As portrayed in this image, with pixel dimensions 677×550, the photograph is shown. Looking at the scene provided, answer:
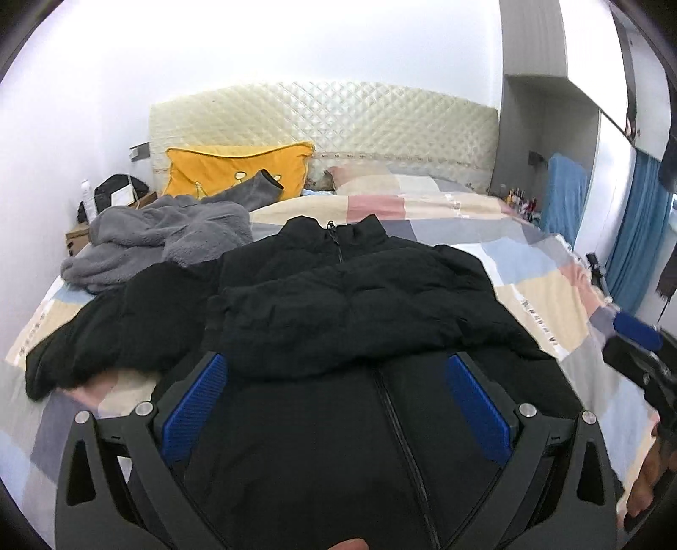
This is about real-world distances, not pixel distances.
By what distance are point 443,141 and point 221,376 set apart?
4.245ft

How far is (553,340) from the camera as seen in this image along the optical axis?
35.7cm

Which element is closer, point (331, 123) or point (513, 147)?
point (331, 123)

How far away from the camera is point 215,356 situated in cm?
10.3

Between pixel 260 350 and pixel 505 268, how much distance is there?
0.589 m

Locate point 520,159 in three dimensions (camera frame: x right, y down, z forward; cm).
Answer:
(107.6, -69.3, 111.6)

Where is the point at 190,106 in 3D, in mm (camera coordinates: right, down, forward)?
(-649, -773, 844)

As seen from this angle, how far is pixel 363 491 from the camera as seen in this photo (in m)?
0.154

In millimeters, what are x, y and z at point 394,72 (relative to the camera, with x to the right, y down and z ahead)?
(276, -964, 918)

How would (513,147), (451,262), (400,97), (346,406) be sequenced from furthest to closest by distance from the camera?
(513,147) > (400,97) > (451,262) > (346,406)

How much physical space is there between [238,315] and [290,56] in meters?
1.178

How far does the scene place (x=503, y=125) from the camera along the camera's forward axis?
1001 mm

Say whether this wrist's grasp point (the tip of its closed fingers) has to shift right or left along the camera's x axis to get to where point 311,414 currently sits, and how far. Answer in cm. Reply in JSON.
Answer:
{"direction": "left", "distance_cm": 2.3}

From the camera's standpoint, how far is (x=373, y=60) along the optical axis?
34.60 inches

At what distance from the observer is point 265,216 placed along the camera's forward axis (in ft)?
2.244

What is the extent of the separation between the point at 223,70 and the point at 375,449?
4.587 feet

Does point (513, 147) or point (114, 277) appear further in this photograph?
point (513, 147)

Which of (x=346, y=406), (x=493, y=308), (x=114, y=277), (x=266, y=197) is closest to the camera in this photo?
(x=346, y=406)

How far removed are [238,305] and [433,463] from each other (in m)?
0.282

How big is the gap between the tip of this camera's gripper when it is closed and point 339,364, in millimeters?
167

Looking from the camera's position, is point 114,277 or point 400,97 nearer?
point 114,277

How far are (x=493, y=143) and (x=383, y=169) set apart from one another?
0.688 meters

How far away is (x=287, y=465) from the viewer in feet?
0.585

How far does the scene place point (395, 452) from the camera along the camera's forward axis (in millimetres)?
185

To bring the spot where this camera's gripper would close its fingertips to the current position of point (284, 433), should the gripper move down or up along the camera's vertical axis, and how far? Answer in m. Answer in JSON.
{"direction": "down", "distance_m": 0.110}

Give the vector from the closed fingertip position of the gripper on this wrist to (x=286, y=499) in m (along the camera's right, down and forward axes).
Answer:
(-0.039, 0.142, 0.019)

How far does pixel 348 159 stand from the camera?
41.89 inches
